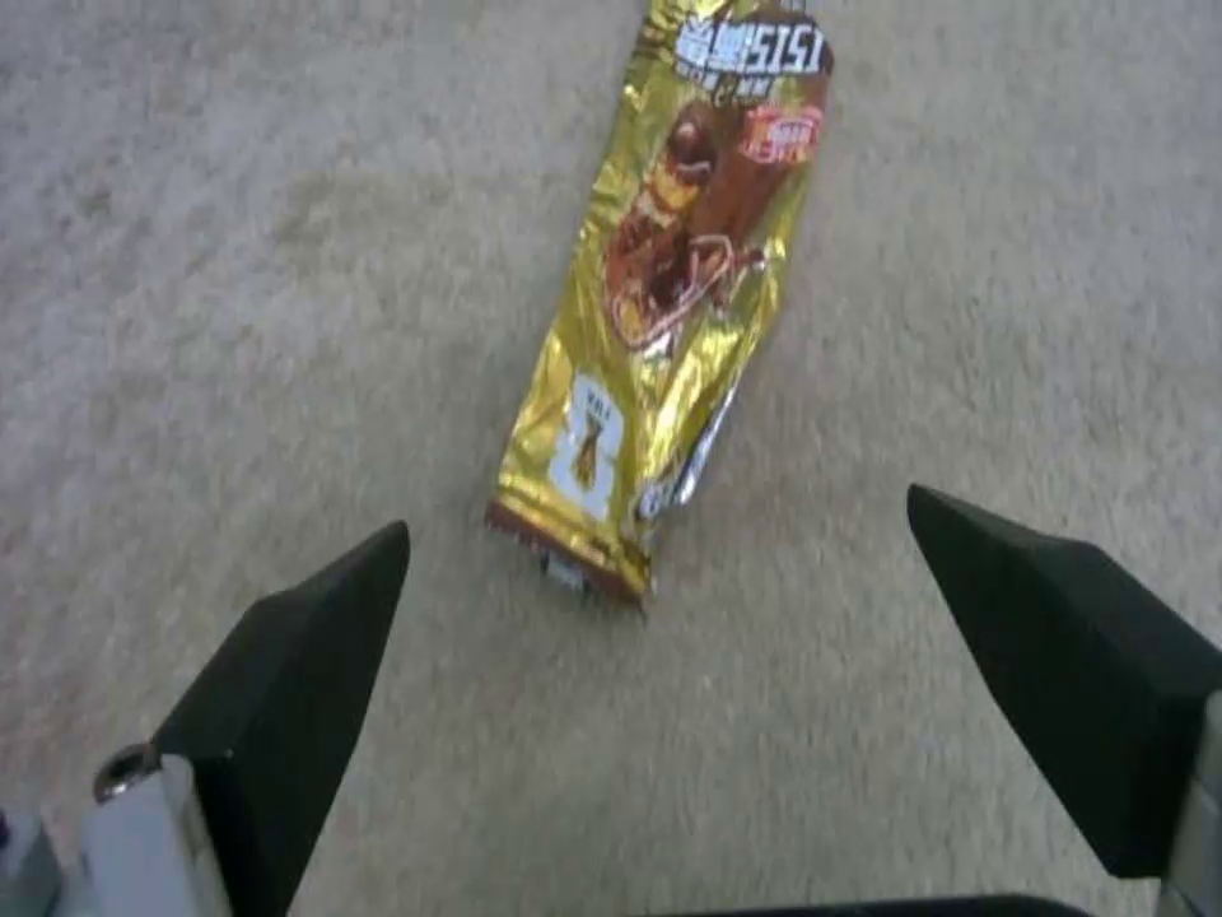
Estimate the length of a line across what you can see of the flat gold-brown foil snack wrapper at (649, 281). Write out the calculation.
Actual size ≈ 6.6 cm
Endpoints: (571, 256), (773, 321)
Apparent size = √((773 - 571)² + (321 - 256)²) = 212 px
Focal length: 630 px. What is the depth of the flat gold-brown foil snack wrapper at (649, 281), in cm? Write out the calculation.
Depth = focal length × actual size / apparent size = 630 × 6.6 / 212 = 19.6 cm
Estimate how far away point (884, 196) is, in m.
0.236
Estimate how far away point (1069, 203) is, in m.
0.246
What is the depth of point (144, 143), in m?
0.210
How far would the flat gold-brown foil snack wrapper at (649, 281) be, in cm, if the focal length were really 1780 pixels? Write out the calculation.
Depth = focal length × actual size / apparent size = 1780 × 6.6 / 212 = 55.4 cm
